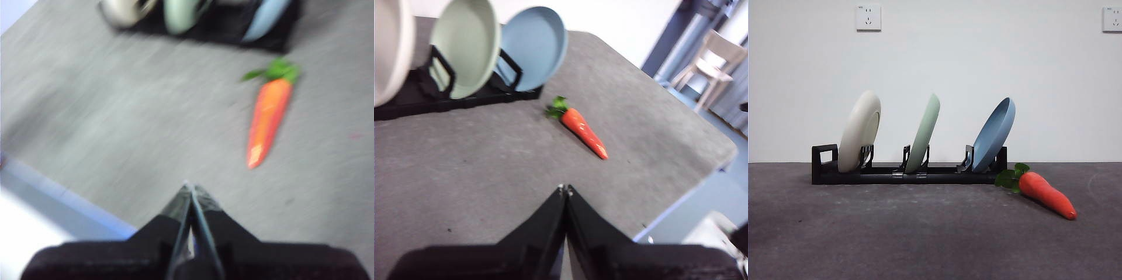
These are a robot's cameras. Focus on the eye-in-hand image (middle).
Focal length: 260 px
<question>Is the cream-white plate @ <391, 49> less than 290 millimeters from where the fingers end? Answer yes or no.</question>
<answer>No.</answer>
